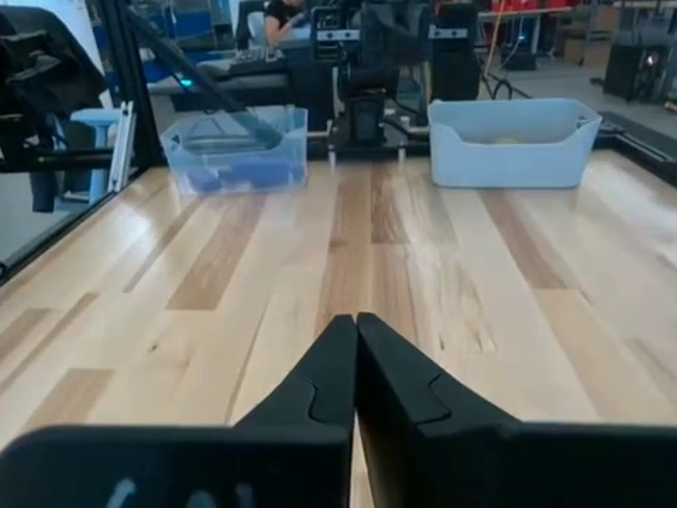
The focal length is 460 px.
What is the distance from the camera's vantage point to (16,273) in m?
0.449

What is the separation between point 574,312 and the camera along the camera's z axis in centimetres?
36.1

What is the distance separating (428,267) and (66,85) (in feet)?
2.333

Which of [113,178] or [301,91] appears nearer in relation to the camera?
[113,178]

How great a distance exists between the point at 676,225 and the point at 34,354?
0.605 meters

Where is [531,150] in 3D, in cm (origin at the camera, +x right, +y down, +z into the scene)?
(22.9, -12.4, 56.3)

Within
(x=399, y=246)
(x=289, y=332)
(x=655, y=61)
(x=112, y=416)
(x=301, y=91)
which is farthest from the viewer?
(x=655, y=61)

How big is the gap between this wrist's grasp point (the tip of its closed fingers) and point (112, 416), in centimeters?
24.2

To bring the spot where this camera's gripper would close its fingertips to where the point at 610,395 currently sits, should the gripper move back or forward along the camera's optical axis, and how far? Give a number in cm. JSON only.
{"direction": "forward", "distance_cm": 17.6}

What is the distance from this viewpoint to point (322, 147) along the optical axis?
2.416 feet

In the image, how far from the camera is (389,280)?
413mm

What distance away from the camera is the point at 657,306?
1.188ft

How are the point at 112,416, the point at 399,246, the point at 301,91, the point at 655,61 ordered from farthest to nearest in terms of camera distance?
the point at 655,61 → the point at 301,91 → the point at 399,246 → the point at 112,416

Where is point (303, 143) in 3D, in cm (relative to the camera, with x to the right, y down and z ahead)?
(-4.7, -14.8, 61.1)

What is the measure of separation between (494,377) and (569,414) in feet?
0.152

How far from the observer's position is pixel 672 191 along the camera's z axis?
0.558 meters

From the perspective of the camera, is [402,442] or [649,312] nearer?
[402,442]

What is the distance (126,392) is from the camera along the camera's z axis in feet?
0.982

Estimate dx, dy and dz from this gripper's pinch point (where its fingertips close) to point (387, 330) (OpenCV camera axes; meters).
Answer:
(0.007, -0.003, -0.014)

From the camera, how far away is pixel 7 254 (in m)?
0.461

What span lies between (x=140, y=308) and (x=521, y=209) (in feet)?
1.379

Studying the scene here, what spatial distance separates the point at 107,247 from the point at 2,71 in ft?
1.457

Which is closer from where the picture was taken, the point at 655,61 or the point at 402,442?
the point at 402,442

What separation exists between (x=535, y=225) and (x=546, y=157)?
117mm

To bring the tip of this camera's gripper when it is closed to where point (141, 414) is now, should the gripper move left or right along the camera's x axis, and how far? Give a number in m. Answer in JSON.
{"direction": "left", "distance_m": 0.129}

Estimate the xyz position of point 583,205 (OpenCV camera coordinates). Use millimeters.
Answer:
(278, -56, 539)

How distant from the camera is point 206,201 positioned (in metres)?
0.608
